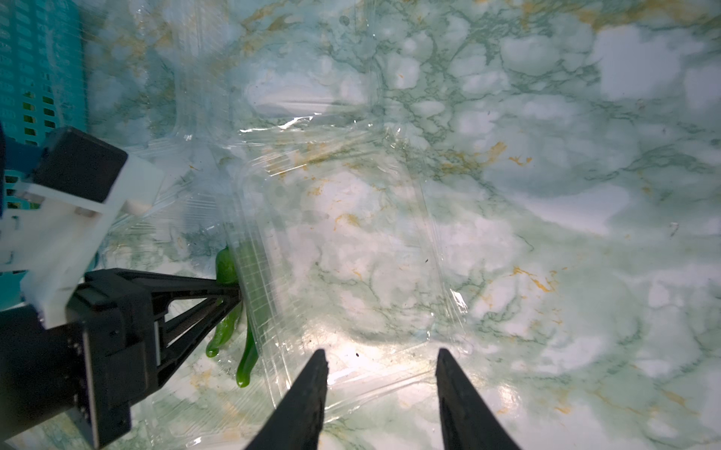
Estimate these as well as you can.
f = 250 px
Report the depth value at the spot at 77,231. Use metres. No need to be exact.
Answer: 0.13 m
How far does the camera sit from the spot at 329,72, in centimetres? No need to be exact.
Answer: 20 cm
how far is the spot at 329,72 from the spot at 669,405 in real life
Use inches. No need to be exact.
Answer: 12 in
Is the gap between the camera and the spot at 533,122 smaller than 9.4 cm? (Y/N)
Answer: N
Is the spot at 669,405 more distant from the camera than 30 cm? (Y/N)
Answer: N
